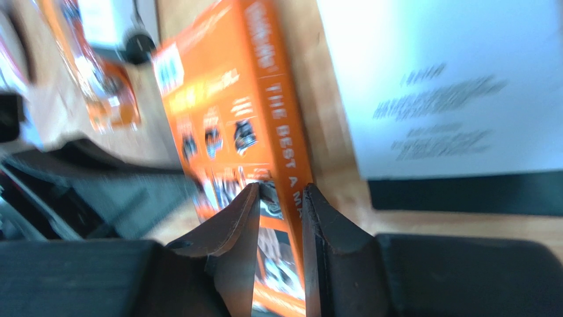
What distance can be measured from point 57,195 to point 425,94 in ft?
0.732

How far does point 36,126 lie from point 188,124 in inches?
28.09

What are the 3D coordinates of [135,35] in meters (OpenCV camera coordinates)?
(-0.103, -0.089, 0.204)

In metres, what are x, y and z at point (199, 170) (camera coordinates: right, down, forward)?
(-0.052, 0.009, 0.186)

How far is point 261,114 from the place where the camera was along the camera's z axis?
0.132 meters

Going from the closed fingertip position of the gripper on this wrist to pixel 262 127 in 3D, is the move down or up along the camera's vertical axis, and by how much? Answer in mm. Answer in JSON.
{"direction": "up", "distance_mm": 31}

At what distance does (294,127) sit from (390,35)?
2.68 inches

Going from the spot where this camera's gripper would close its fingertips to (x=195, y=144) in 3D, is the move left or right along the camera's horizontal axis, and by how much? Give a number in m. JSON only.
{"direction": "left", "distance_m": 0.052}

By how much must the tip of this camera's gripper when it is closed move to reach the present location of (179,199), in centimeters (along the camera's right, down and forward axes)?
(-6.5, 1.1, 4.1)

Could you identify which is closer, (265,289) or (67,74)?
(265,289)

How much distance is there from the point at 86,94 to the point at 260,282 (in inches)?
10.01

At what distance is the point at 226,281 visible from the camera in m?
0.064

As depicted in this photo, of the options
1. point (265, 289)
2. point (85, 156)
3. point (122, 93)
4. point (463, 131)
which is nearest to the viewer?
point (463, 131)

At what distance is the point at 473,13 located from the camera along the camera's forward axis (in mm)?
66

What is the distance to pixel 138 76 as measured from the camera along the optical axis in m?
0.263

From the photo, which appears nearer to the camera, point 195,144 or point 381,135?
point 381,135

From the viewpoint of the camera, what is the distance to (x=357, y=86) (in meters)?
0.092

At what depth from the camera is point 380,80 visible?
0.283ft

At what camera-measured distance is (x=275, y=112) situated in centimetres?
13.5

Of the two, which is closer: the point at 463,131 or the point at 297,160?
the point at 463,131

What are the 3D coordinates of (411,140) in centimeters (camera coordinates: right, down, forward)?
(4.0, -0.5, 8.5)

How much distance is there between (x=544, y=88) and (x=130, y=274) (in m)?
0.086

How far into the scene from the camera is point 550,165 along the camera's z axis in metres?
0.065

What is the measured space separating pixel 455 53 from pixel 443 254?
59 millimetres

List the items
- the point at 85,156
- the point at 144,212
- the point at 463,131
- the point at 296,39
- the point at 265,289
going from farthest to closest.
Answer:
1. the point at 85,156
2. the point at 144,212
3. the point at 265,289
4. the point at 296,39
5. the point at 463,131

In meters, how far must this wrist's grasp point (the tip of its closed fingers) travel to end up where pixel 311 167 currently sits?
0.024

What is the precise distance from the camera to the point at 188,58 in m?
0.159
